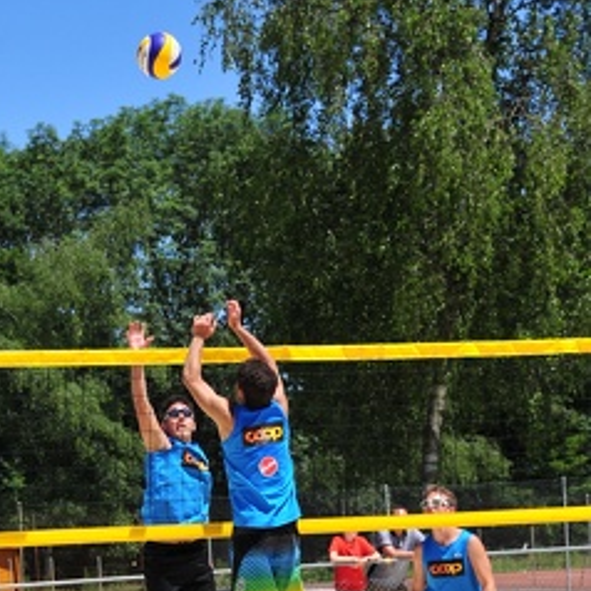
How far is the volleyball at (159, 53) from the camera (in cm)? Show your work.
Endpoints: (159, 32), (159, 81)
Physical size ≈ 26.0 cm
Size in the image = 81 - 32 = 49 px
Focal length ≈ 1540 px
Depth = focal length × physical size / size in the image = 1540 × 26.0 / 49 = 817.1 cm
